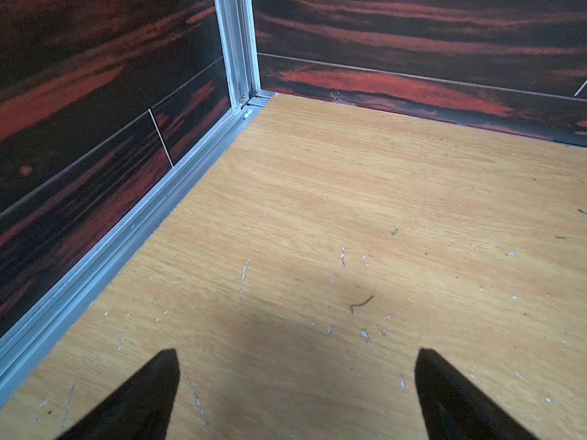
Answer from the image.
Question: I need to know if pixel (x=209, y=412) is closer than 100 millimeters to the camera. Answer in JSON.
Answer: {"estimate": false}

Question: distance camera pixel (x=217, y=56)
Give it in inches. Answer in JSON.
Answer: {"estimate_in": 14.9}

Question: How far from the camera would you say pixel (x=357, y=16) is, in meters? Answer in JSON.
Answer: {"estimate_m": 0.312}

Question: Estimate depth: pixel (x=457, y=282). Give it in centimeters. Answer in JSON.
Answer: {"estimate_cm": 20.4}

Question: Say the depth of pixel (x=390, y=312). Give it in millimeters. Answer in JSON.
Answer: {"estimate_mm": 189}

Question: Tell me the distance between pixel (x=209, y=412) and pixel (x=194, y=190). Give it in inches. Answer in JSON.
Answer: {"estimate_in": 7.8}

